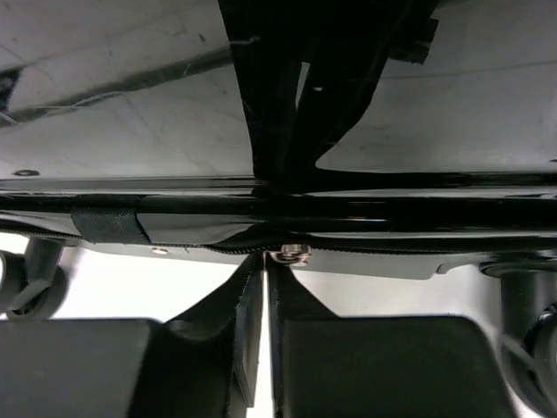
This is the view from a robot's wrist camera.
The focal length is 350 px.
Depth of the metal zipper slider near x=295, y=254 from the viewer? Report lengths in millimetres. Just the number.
121
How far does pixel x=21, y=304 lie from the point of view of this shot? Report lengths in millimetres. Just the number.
276
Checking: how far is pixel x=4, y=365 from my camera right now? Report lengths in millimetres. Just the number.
31
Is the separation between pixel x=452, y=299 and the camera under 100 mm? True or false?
false
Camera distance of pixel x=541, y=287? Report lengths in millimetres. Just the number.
179
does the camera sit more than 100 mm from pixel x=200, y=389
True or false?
false
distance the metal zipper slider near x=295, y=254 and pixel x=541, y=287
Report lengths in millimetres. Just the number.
144
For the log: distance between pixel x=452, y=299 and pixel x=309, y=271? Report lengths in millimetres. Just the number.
89
